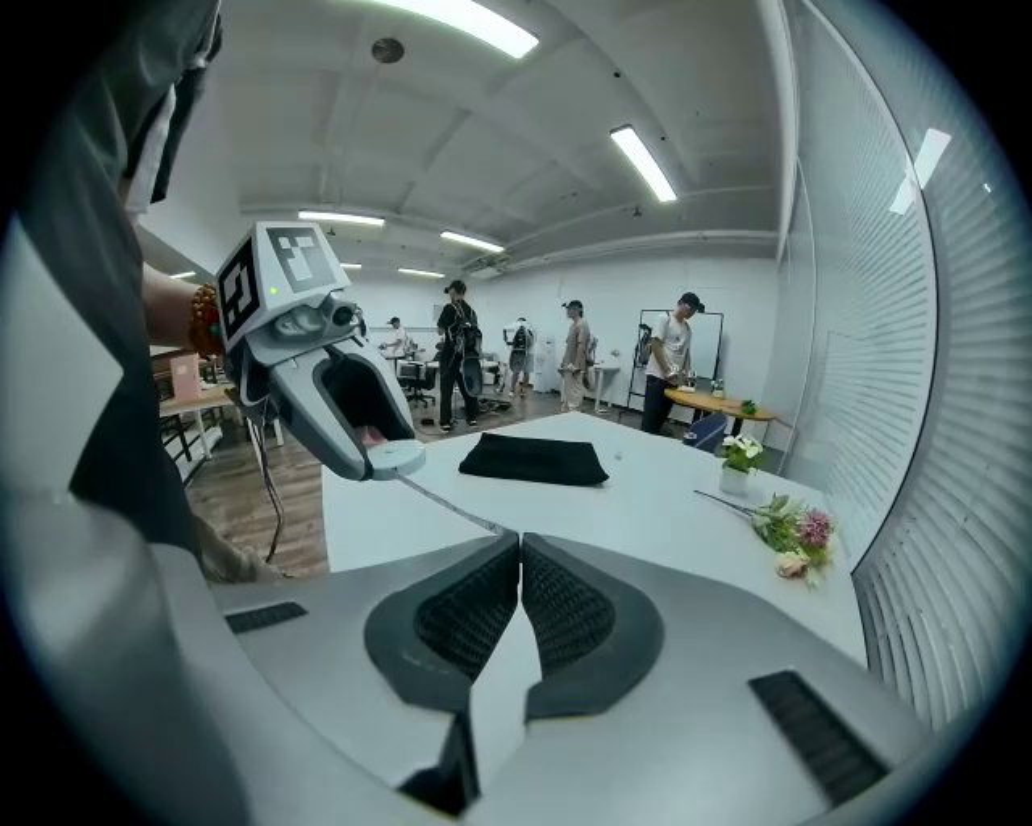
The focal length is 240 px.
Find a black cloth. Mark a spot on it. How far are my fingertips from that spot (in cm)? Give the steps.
Where the fingertips would meet: pixel (506, 531), depth ≈ 10.7 cm
Black cloth: pixel (500, 457), depth ≈ 62.0 cm
Forward = object depth - fingertip depth = 62.0 - 10.7 = 51.3 cm
Right of the fingertips ≈ -4.7 cm
Down from the fingertips ≈ 5.1 cm
Total distance = sqrt(forward^2 + right^2 + down^2) = sqrt(51.3^2 + (-4.7)^2 + 5.1^2) = 51.8 cm
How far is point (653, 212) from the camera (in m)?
2.626
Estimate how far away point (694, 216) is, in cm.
235.6
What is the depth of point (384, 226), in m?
3.784
